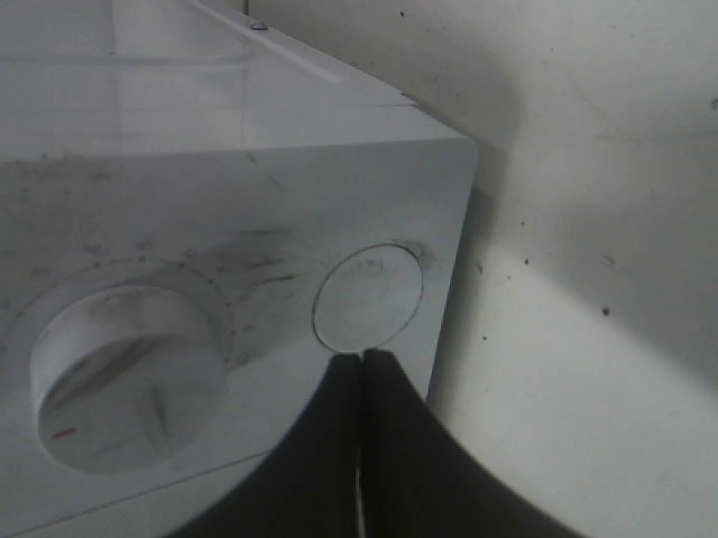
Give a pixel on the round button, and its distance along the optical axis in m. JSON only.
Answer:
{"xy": [368, 296], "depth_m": 0.157}

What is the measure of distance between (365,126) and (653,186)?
0.234 feet

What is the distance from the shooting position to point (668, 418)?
0.435 feet

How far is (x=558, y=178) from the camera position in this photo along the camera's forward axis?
0.153 meters

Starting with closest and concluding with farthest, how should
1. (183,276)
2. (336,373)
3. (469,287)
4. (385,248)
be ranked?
1. (336,373)
2. (183,276)
3. (385,248)
4. (469,287)

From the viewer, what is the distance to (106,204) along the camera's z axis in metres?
0.112

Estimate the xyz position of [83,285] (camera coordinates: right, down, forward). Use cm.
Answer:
(-5.7, 0.8, 11.7)

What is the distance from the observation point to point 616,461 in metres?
0.147

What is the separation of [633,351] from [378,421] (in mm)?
82

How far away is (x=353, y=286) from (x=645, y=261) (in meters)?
0.072

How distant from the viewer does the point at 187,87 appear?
0.160 m

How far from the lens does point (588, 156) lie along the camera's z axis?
14.4 cm

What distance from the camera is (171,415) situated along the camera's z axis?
12.2cm

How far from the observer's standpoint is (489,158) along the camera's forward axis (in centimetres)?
17.6

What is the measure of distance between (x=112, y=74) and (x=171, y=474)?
0.372 ft

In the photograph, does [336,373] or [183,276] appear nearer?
[336,373]

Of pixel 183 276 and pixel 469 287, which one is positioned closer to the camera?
pixel 183 276

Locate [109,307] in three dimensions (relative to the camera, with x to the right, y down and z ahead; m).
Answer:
(-0.051, 0.012, 0.114)
